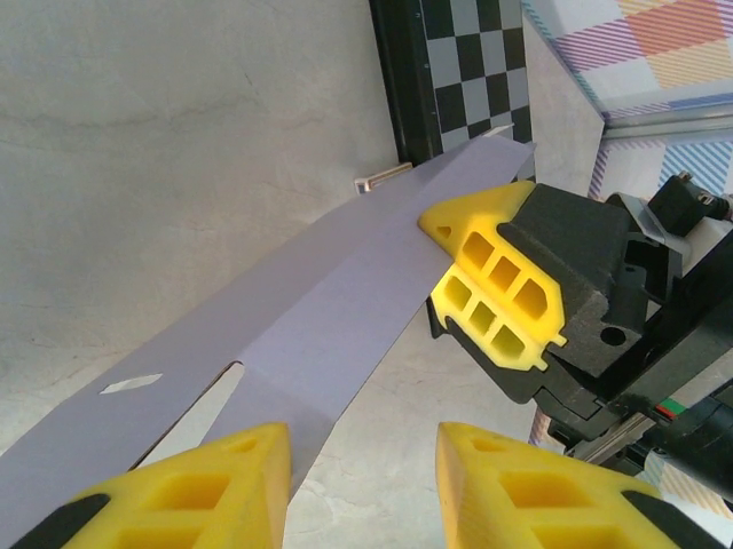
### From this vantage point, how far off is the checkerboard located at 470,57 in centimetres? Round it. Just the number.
42

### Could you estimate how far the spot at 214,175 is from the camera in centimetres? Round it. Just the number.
32

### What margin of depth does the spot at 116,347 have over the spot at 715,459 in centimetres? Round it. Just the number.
17

